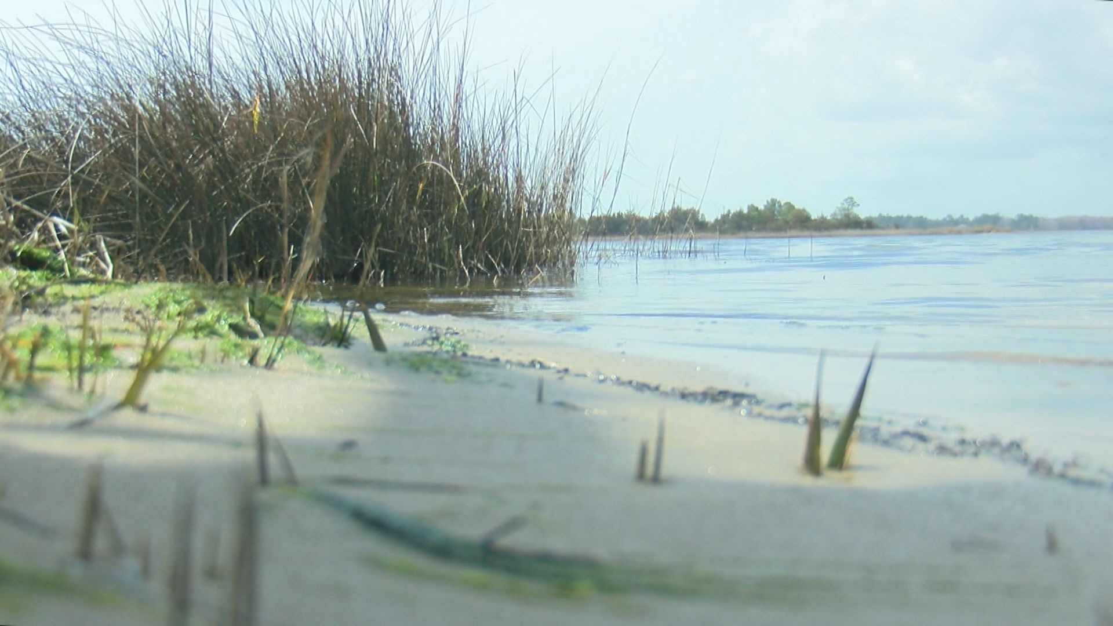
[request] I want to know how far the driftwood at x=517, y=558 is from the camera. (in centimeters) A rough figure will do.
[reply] 72 cm
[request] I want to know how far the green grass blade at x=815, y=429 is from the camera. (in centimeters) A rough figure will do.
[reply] 89 cm
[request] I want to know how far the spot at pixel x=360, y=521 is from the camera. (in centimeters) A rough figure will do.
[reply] 75 cm
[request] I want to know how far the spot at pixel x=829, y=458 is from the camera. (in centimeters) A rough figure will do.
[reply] 92 cm
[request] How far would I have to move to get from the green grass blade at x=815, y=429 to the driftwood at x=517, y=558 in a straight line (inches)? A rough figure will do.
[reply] 10 in
